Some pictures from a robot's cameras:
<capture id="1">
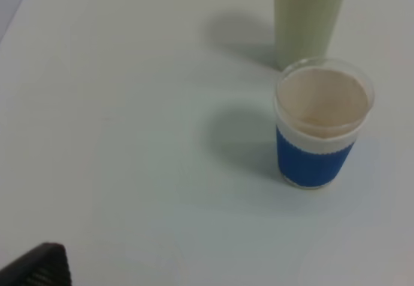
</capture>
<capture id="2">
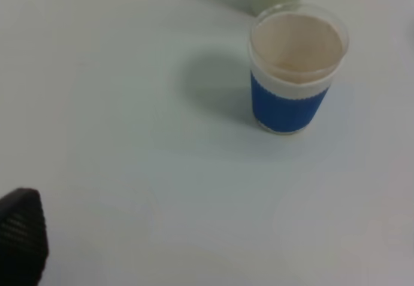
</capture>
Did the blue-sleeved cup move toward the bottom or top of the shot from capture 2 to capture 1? Bottom
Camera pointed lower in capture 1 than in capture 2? No
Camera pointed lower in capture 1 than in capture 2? No
